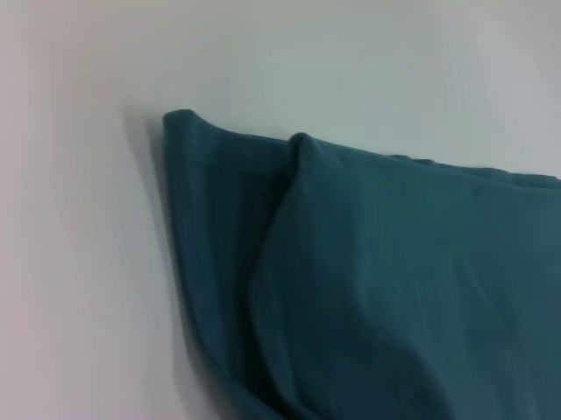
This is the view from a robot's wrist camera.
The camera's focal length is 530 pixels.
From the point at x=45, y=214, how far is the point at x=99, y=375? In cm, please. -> 5.6cm.
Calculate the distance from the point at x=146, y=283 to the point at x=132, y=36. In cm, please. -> 11.1cm.
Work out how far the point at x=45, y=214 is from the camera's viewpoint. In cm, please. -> 17.8cm.
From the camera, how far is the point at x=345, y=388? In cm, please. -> 21.7cm.
